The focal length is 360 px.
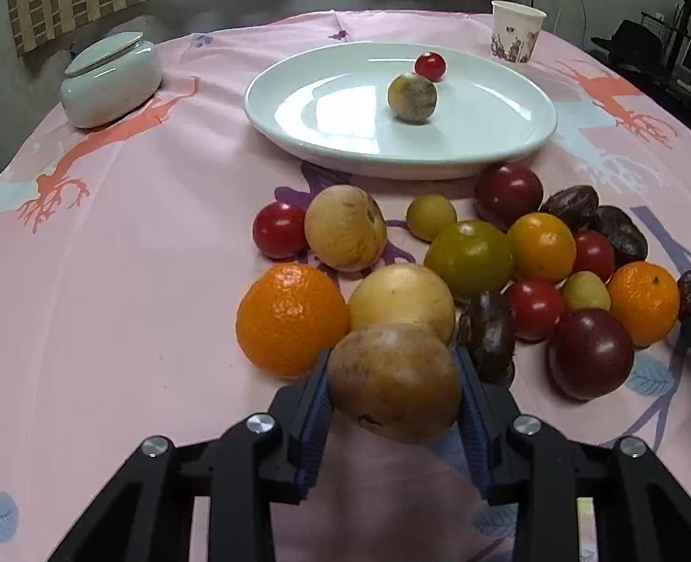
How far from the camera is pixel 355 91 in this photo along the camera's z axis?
304 mm

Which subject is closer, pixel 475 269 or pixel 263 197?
pixel 475 269

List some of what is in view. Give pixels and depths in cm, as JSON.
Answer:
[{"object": "white plate", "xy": [334, 125], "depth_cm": 26.6}, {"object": "mottled green-brown fruit", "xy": [412, 97], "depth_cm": 24.1}, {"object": "paper cup", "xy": [516, 31], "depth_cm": 32.4}, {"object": "pale yellow fruit", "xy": [402, 299], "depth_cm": 13.9}, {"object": "cherry tomato", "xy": [429, 66], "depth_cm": 30.7}, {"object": "brown fruit", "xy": [394, 383], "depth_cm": 9.0}]

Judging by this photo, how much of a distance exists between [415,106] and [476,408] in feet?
0.753

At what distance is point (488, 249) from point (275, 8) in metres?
1.025

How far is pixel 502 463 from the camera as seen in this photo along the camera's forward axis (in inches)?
2.63

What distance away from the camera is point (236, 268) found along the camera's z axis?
189 millimetres

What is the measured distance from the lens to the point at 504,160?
18.9cm

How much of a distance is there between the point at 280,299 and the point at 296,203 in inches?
3.82

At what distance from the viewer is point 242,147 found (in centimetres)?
25.6

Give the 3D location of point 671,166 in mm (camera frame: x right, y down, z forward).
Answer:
(317, -111, 234)

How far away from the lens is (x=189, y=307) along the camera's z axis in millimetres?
174

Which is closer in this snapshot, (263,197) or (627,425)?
(627,425)

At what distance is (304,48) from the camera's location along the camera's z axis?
39.2cm

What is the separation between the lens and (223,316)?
17.1 cm

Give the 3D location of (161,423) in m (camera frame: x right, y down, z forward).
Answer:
(-0.083, 0.063, 0.137)

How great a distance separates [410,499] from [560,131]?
322mm

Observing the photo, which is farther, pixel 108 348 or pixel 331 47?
pixel 331 47
